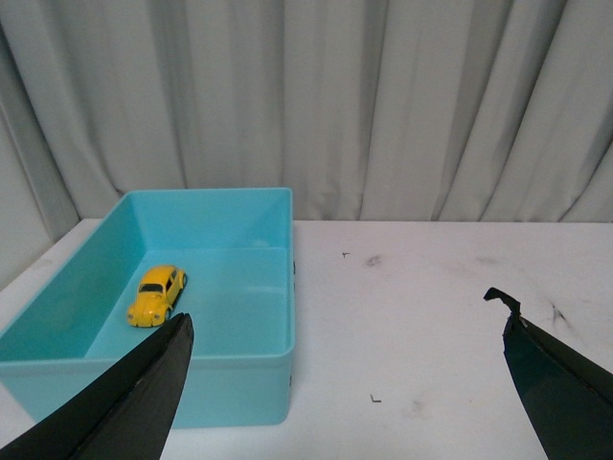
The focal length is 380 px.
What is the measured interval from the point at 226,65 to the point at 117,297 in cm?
34.8

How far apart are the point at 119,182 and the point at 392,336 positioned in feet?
1.624

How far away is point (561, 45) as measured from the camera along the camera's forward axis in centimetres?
51.6

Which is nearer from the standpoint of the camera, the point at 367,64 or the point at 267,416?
the point at 267,416

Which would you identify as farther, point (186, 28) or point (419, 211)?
point (419, 211)

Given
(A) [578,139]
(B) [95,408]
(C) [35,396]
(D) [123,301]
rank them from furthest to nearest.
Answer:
(A) [578,139] > (D) [123,301] > (C) [35,396] > (B) [95,408]

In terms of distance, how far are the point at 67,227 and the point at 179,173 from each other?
0.219 metres

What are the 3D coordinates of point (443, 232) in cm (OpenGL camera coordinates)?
(24.3, 0.6, -67.4)

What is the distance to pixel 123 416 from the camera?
0.069 metres

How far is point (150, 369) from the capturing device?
78mm

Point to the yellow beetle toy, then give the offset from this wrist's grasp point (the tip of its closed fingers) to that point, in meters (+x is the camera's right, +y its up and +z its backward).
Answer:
[158, 294], offset (-0.183, -0.048, -0.347)

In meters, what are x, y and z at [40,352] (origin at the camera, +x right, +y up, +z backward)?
(-0.247, -0.109, -0.353)

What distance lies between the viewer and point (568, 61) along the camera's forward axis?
1.732 feet

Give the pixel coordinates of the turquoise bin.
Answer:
[240,368]

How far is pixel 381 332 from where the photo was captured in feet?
1.483

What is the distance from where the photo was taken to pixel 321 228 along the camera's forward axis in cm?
66.9

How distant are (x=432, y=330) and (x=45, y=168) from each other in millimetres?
614

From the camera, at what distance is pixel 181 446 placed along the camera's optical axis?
0.333 meters

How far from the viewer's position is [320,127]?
58.1 cm
